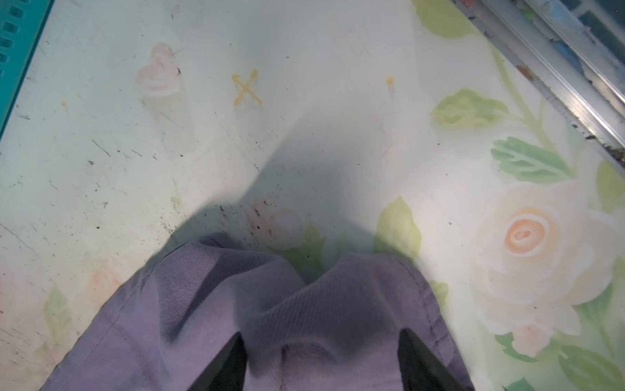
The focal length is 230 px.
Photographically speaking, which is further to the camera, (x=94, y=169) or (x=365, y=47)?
(x=94, y=169)

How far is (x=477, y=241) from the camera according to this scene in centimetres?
15.3

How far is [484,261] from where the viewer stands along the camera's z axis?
0.154 meters

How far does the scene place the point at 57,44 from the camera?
186 mm

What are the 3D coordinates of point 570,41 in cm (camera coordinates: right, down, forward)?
(19.2, -10.7, 17.5)

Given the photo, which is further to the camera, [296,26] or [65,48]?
[65,48]

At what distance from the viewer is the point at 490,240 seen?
152 millimetres

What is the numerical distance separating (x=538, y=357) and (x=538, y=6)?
23.5cm

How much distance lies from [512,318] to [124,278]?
29.9cm

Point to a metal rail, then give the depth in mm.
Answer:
(576,81), 171 mm

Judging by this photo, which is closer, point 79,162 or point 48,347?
point 79,162

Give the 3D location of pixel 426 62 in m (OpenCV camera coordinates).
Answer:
(0.072, -0.078, 0.149)

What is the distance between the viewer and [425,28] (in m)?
0.148

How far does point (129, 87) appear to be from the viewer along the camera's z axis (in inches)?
7.10

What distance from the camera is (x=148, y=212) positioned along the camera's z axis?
0.616ft

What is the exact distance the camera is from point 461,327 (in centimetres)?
16.0

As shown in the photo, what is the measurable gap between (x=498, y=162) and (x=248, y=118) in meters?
0.168

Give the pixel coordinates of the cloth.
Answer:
[306,297]

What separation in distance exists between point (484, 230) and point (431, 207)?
36 millimetres
